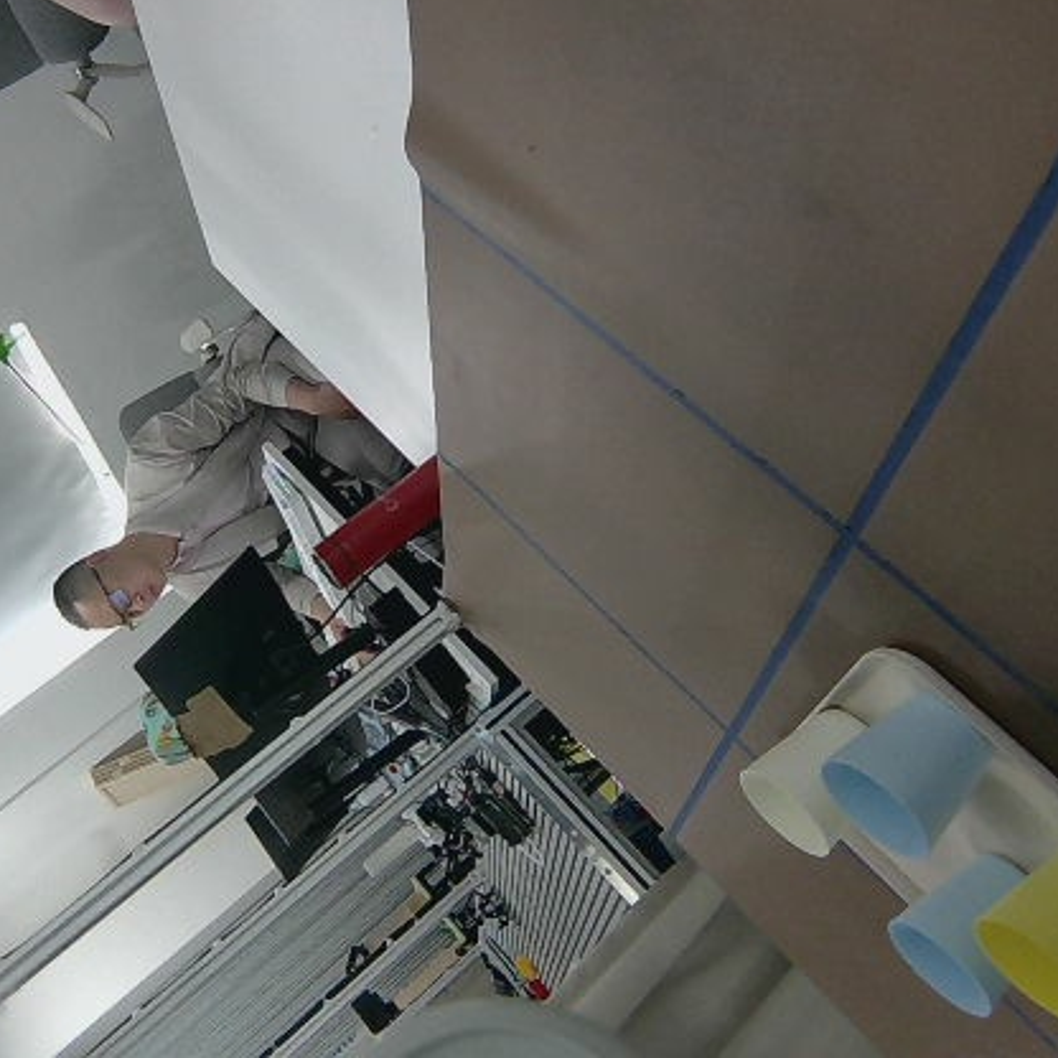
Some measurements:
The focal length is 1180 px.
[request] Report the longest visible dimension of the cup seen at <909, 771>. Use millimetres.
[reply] I'd say 96 millimetres.
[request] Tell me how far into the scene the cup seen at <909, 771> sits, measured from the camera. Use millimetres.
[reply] The depth is 698 millimetres.
